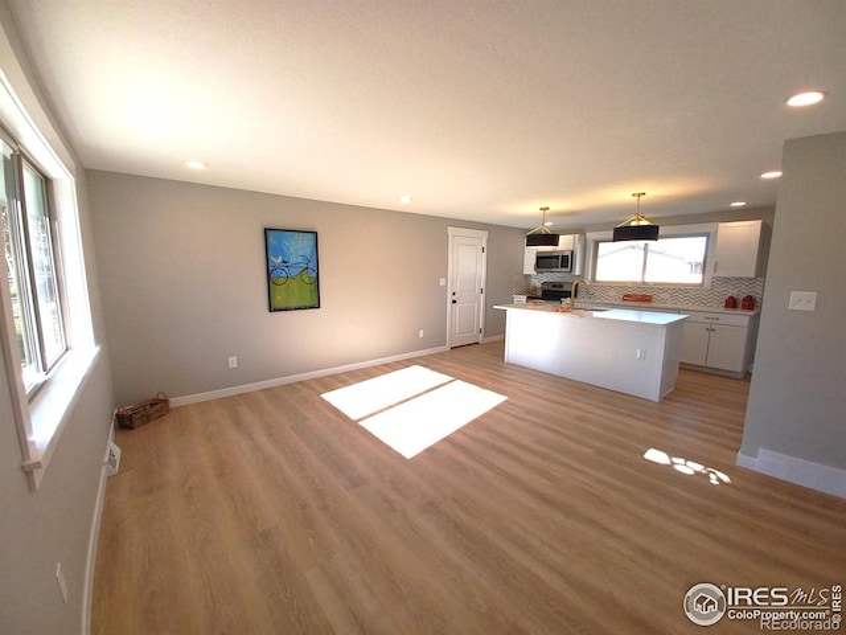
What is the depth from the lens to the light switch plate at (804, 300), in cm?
222.3
